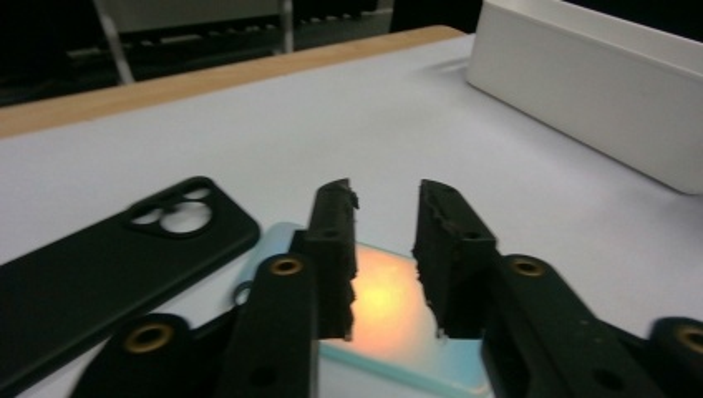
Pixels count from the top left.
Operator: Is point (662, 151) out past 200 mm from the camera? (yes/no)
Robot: yes
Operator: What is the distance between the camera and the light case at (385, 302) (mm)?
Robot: 209
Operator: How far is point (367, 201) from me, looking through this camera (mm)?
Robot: 271
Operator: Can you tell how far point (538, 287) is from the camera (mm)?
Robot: 65
